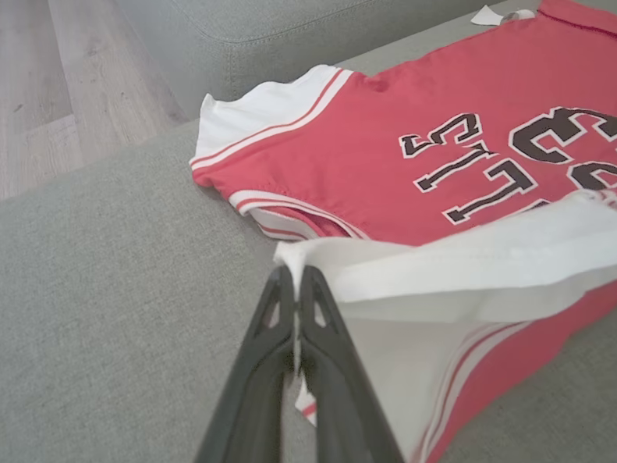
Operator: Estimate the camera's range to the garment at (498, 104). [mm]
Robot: 297 mm.
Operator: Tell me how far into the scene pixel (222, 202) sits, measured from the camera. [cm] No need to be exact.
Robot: 27 cm.
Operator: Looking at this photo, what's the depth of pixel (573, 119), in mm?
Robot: 277 mm.
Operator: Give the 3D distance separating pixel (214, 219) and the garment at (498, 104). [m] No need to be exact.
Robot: 0.23 m.
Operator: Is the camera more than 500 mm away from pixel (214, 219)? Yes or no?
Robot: No.
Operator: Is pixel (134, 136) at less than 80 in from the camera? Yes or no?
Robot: Yes.
